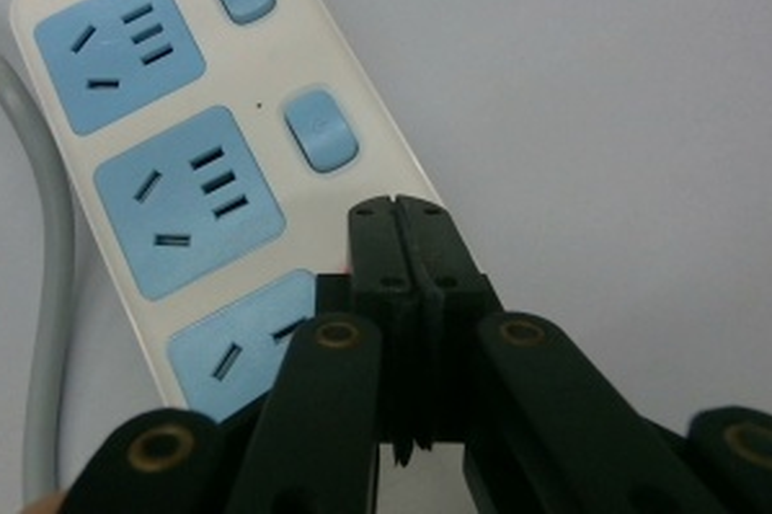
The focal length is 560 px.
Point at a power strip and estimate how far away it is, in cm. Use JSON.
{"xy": [225, 130], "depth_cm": 12.6}
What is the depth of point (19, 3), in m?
0.14
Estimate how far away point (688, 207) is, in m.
0.14
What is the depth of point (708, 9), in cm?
16.0
